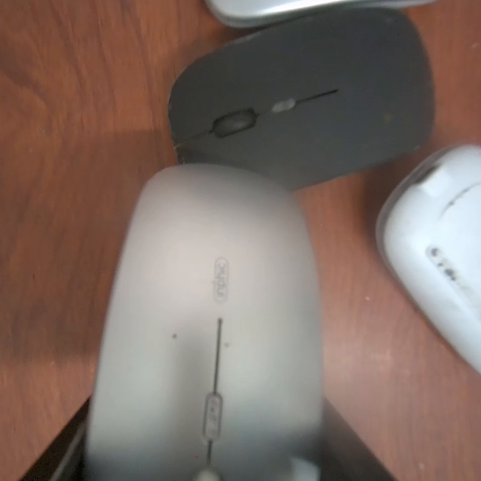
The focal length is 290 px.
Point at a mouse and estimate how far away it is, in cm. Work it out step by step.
Position in the image: (307, 102)
Edges: (172, 140), (429, 66)
Size in pixels = √((429 - 172)² + (140 - 66)²) = 267 px
Real size ≈ 10.5 cm
Depth = focal length × real size / size in pixels = 290 × 10.5 / 267 = 11.4 cm
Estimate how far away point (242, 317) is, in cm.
6.6
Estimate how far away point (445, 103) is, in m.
0.134
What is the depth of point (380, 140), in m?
0.110
